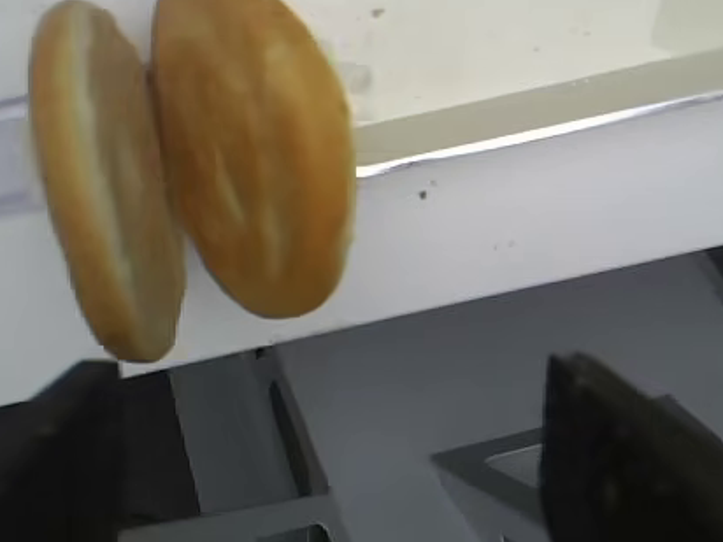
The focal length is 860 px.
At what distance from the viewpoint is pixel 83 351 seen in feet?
0.961

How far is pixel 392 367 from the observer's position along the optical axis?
624 millimetres

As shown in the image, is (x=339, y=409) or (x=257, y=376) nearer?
(x=339, y=409)

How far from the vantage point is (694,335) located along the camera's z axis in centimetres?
59.3

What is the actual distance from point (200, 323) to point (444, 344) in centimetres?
35.9

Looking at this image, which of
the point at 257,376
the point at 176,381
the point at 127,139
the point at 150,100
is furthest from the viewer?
the point at 176,381

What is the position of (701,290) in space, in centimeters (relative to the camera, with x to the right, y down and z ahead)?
(24.3, 1.3, 63.0)

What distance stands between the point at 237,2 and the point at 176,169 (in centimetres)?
6.9

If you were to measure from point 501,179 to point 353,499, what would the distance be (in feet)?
0.981

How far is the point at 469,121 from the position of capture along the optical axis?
10.74 inches

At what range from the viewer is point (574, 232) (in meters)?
0.307

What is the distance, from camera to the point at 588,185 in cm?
30.2

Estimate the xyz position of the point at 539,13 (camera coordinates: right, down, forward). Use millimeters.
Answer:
(57, -83, 276)

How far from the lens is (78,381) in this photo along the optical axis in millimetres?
107

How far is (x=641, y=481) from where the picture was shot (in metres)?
0.090

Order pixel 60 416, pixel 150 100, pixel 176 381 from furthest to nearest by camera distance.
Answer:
1. pixel 176 381
2. pixel 150 100
3. pixel 60 416

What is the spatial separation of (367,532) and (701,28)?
0.344 meters

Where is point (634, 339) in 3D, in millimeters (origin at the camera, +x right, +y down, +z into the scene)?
(187, 46, 604)

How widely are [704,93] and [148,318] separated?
184 mm

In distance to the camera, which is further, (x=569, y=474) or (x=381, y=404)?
(x=381, y=404)

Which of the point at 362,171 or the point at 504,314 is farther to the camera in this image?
the point at 504,314

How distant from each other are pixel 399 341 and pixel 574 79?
380 mm

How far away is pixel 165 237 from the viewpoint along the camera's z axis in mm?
226
